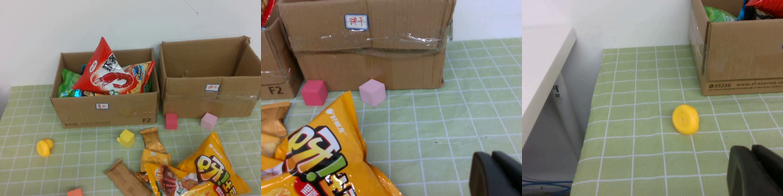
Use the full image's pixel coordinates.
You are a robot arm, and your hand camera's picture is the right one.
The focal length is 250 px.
- What's the depth of the yellow duck at (685, 119) in this frame in millimeters?
= 368
- Any idea how wide the yellow duck at (685, 119) is in millimeters?
= 42
